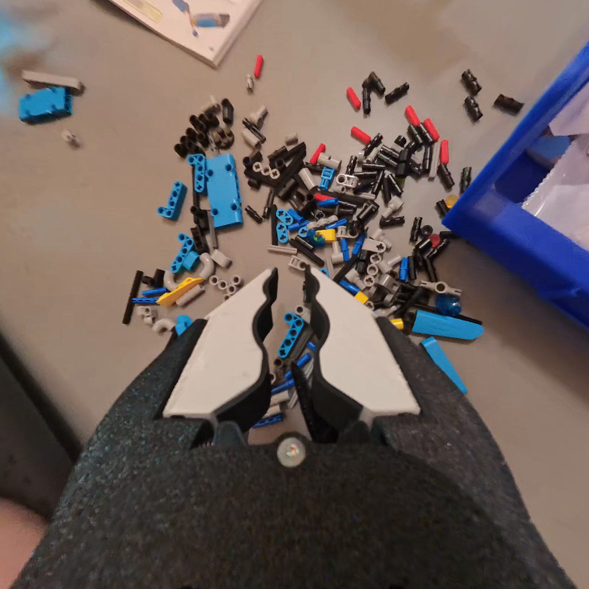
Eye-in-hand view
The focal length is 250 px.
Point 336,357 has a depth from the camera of 7.8 centimetres.
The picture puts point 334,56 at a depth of 18.8 centimetres.
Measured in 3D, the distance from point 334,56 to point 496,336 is 23.1 centimetres.
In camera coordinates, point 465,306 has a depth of 16.1 centimetres.
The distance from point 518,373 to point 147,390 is 20.0 centimetres.
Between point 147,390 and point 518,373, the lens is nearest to point 147,390.
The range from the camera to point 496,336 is 15.7 centimetres.
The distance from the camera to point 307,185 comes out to 18.0 centimetres.
